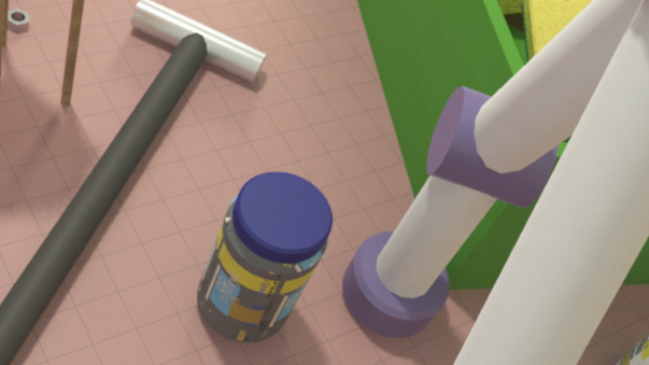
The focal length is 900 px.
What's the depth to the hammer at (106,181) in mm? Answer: 627
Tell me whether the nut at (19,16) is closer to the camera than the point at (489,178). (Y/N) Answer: N
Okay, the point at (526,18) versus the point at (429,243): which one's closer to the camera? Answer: point at (429,243)
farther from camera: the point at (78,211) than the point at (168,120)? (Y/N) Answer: N
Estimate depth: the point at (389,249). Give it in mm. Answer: 618
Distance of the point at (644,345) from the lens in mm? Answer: 654
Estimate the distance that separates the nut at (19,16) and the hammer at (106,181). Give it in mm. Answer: 184
